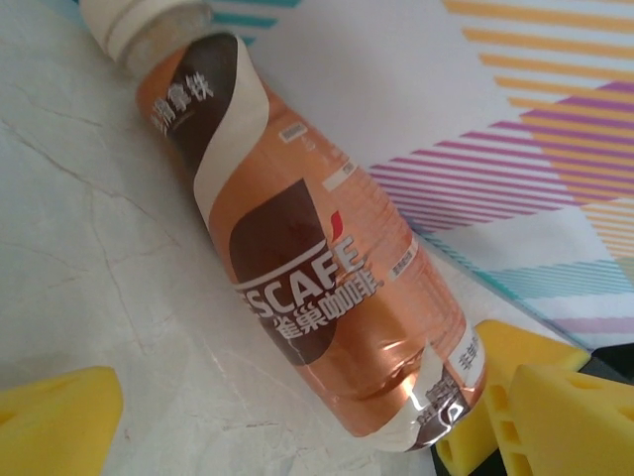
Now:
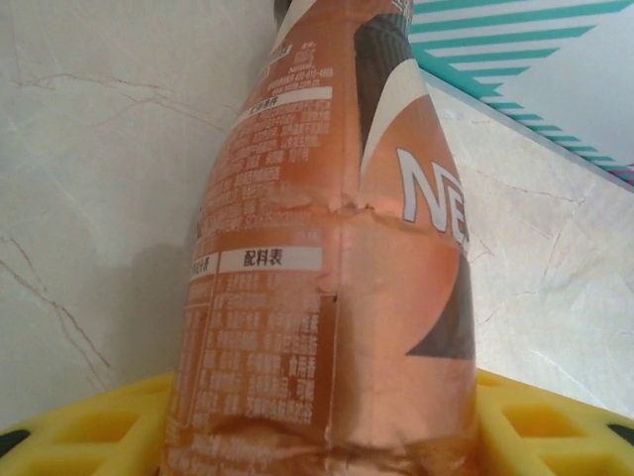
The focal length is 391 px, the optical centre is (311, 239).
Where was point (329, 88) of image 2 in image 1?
moved
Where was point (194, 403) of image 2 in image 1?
on the gripper
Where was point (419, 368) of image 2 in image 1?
moved
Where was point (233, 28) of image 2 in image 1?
out of view
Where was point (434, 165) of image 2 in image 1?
moved
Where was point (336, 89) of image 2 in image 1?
moved
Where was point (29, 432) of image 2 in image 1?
on the gripper
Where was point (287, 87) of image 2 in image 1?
moved
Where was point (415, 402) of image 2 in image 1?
moved
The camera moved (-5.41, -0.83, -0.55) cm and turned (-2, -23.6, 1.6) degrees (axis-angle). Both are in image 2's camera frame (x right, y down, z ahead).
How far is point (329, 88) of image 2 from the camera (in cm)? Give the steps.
Same point in image 1: it moved, so can't triangulate
Depth ≈ 6.9 cm
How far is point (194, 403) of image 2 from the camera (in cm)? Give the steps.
Same point in image 1: it moves with the camera, so can't triangulate
Depth ≈ 5.8 cm
